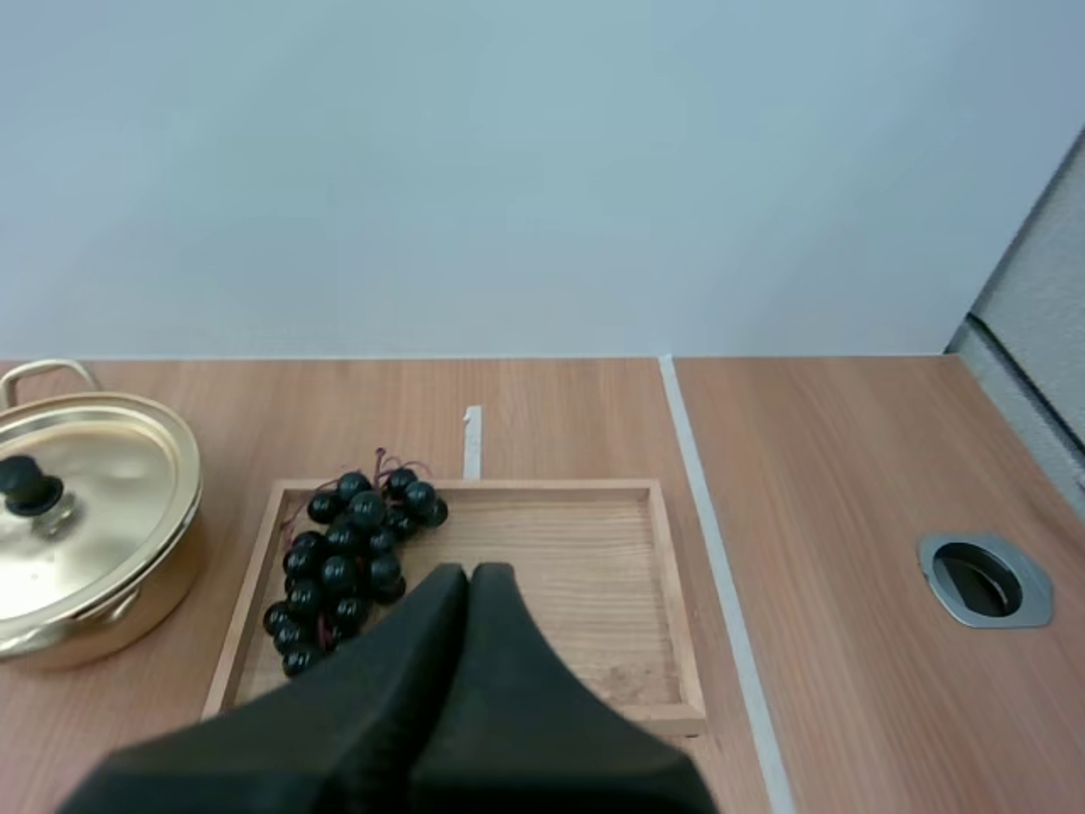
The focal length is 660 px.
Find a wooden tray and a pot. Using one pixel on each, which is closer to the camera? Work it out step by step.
Wooden tray: at (585, 543), depth: about 43.2 cm
Pot: at (99, 467), depth: about 38.4 cm
Depths: 38.4 < 43.2
Closer to the camera: pot
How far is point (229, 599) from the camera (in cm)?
40.6
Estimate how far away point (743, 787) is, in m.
0.341
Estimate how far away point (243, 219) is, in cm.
46.3
